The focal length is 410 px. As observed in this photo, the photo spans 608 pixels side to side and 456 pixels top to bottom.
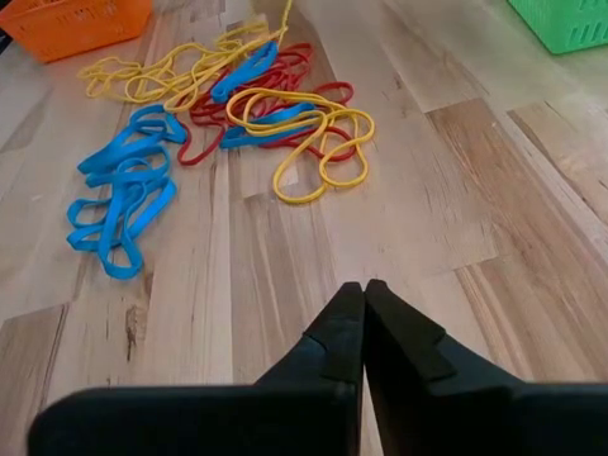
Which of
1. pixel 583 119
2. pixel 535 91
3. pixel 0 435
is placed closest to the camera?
pixel 0 435

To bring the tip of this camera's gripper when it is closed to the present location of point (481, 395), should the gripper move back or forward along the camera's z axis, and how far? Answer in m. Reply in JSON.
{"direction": "back", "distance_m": 0.068}

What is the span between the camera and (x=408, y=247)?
198 millimetres

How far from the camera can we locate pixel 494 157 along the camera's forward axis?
0.221 m

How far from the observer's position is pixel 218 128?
311 mm

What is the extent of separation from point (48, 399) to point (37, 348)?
0.110ft

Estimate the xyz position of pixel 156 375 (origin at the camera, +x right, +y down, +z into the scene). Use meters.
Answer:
(-0.066, 0.067, 0.188)

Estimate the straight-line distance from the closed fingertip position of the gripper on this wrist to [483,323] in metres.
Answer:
0.081

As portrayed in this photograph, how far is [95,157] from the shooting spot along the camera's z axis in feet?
1.002

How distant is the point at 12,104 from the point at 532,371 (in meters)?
0.521

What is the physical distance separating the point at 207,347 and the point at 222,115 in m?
0.192

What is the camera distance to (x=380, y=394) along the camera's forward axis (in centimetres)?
8.3

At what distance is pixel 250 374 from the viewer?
0.580 ft

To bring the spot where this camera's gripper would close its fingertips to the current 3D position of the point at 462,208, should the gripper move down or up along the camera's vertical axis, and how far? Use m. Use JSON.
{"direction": "up", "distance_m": 0.029}

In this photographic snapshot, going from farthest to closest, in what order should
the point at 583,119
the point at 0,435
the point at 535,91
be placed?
the point at 535,91
the point at 583,119
the point at 0,435

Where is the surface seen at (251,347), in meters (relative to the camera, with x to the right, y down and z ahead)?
(-0.023, 0.053, 0.185)

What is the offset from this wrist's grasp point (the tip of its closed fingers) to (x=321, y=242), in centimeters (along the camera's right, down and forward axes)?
(-0.8, -1.1, 10.5)

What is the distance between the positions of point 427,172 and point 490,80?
3.76 inches

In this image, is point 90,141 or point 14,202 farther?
point 90,141

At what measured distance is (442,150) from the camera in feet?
0.770

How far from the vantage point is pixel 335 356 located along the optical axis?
0.066 meters

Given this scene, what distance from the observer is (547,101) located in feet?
0.783

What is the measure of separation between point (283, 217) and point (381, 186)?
5.8 centimetres

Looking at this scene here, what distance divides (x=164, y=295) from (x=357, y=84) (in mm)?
200

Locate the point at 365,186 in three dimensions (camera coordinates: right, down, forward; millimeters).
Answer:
(35, -23, 232)

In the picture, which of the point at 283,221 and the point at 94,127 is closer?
the point at 283,221
